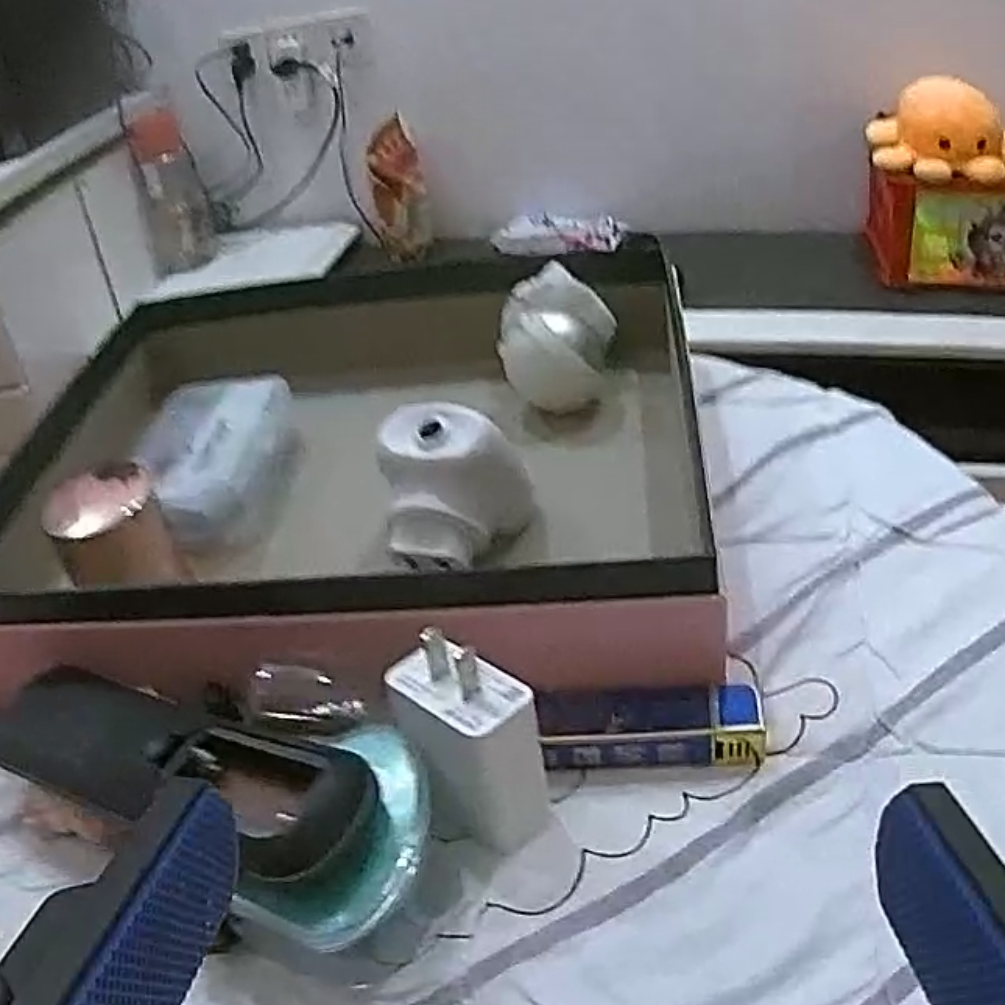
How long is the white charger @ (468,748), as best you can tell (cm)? About 6.6 cm.
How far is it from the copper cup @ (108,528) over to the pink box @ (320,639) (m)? About 0.098 m.
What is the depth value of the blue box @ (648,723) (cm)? About 27.8 cm.
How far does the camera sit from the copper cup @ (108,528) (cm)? About 31.4 cm.
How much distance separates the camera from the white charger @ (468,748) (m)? About 0.241 m.
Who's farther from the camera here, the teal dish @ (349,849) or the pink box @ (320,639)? The pink box.
